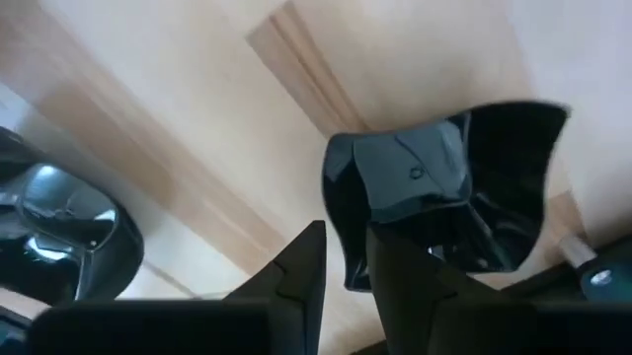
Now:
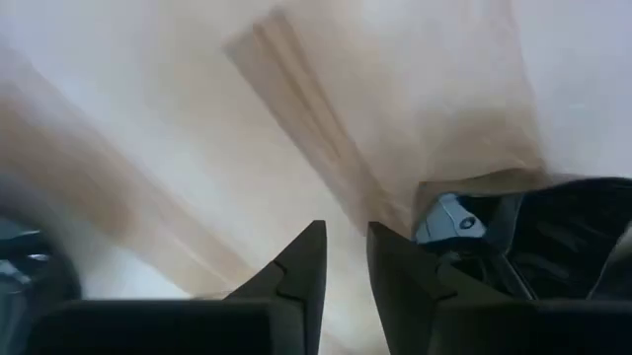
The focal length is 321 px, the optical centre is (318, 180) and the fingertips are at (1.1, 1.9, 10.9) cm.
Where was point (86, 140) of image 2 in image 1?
[139, 119]
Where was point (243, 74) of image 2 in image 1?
[262, 58]
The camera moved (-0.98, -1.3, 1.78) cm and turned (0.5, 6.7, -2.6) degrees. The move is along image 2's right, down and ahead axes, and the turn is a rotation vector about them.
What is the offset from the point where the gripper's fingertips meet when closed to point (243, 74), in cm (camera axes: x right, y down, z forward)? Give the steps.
In image 1: (262, 58)
Lens distortion: small
Corrected for the turn = (262, 58) rotated by (-0.5, -6.7, 2.6) degrees = (228, 55)
Shift in y = 55 − 74 = -19 px
Pixels from centre = 55 − 180 = -125 px
Depth = (focal length × move down − pixels from centre × move ahead) / shift = (321 × (-1.3) − (-125) × 1.78) / (-19) = (-417.3 − (-222.5)) / (-19) = -194.8 / (-19) = 10.3 cm
Right of the camera = (x − centre x) × depth / focal length = (243 − 318) × 10.3 / 321 = -2.4 cm
Down from the camera = (y − centre y) × depth / focal length = (74 − 180) × 10.3 / 321 = -3.4 cm
Offset = (right, down, depth) − fingertips = (-2.4, -3.4, 10.3) − (1.1, 1.9, 10.9) = (-3.5, -5.3, -0.6) cm
Between the fingers? no
